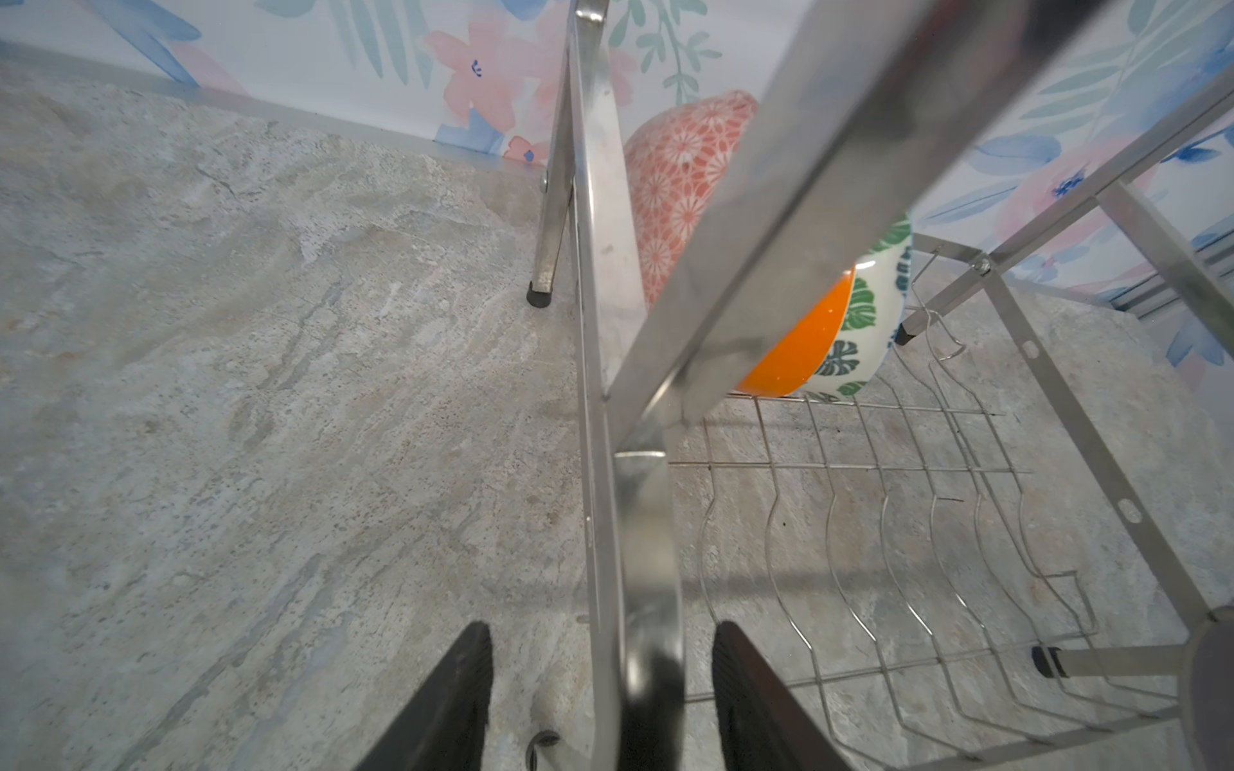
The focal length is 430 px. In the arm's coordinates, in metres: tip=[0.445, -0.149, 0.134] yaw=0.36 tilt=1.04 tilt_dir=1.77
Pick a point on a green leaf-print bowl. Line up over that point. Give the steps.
Green leaf-print bowl: at (884, 268)
Going straight down, the gripper lands at: (604, 645)
Offset right in the picture ≈ 0.098 m
Offset up in the picture ≈ 0.110 m
Picture right, in the arm's axes = (cos(yaw), sin(yaw)) = (cos(0.36), sin(0.36)) = (0.936, 0.352)
Picture up, in the arm's axes = (-sin(yaw), cos(yaw)) = (-0.352, 0.936)
Move = offset right × picture right + offset up × picture up = 0.098 × (0.936, 0.352) + 0.110 × (-0.352, 0.936) = (0.053, 0.137) m
Target = tip + move = (0.445, -0.149) + (0.053, 0.137) = (0.498, -0.012) m
Distance to move = √(0.053² + 0.137²) = 0.147 m
Lined up to begin with (within 0.02 m)? 0.147 ≥ 0.02, so no
